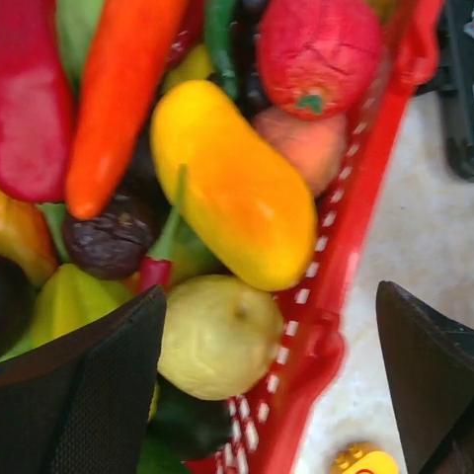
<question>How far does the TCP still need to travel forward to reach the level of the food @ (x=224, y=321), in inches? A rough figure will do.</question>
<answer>Around 1 in.</answer>
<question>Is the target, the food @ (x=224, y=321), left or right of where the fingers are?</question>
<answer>Left.</answer>
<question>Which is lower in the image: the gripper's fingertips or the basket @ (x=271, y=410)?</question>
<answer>The basket @ (x=271, y=410).</answer>
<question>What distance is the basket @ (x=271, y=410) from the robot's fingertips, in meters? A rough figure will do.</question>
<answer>Around 0.08 m.</answer>
